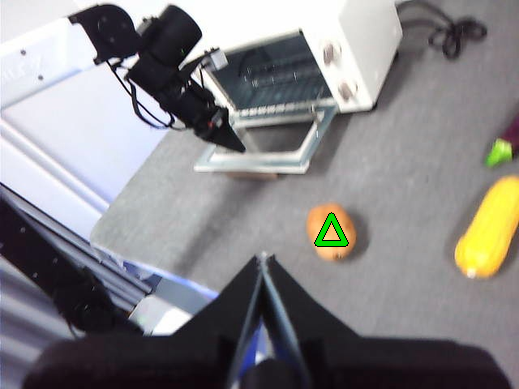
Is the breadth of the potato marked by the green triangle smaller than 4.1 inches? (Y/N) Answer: Y.
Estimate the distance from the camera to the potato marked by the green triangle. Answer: Approximately 19.3 inches.
